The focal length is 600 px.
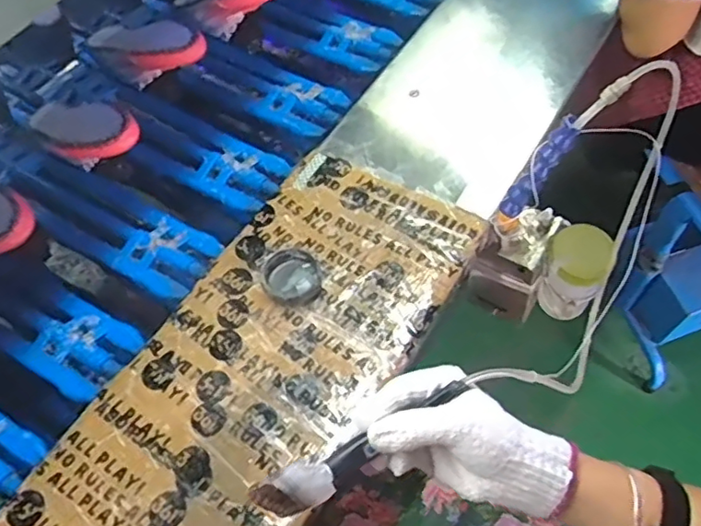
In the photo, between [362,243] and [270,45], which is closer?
[362,243]

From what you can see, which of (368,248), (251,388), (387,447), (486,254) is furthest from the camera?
(486,254)

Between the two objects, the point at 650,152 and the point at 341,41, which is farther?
the point at 341,41

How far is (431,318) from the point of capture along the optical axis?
629 millimetres

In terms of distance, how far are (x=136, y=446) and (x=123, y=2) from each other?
0.70m

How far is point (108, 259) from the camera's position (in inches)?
29.65

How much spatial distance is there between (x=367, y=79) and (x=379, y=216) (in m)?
0.26

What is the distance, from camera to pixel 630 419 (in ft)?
4.13

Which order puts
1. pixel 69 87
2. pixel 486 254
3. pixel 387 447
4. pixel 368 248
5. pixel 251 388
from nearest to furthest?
1. pixel 387 447
2. pixel 251 388
3. pixel 368 248
4. pixel 486 254
5. pixel 69 87

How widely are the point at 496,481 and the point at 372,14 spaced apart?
742mm

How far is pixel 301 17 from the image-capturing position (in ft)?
3.09

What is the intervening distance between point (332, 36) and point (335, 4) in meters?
0.08

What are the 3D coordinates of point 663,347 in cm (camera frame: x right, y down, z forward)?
(65.3, 17.7, 119.9)

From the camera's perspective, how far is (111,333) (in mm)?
694

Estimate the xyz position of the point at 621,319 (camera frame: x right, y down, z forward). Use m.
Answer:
(0.614, 0.128, 1.314)

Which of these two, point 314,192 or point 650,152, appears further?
point 314,192

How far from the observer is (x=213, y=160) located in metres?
0.80

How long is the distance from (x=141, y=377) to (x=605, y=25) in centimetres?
78.7

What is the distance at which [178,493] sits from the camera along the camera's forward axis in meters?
0.56

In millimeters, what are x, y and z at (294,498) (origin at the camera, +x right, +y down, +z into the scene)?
(-36, 154, 394)

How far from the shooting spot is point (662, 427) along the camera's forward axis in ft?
4.16

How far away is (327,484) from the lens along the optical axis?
403mm

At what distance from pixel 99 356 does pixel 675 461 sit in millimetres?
1214
